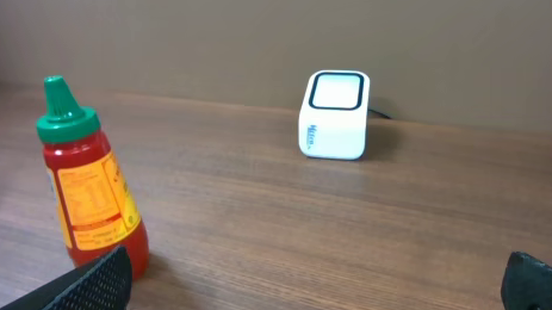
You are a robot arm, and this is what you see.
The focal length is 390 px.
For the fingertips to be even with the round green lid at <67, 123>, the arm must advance 18.0 cm.
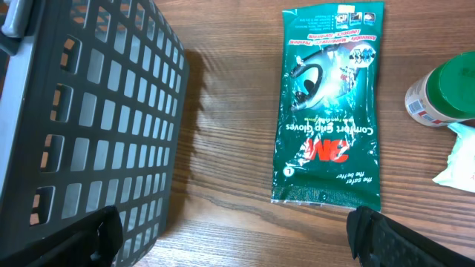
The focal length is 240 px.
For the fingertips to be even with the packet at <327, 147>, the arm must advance 21.9 cm.
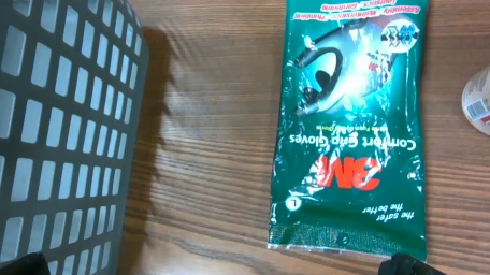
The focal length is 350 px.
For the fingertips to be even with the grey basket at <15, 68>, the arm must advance 12.6 cm.
